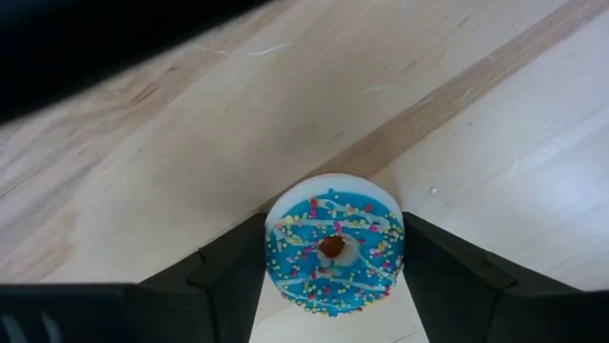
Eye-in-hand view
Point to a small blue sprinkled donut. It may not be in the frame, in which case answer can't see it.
(333, 252)

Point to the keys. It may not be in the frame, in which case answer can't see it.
can't see it

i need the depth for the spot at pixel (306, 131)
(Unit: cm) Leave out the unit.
9.8

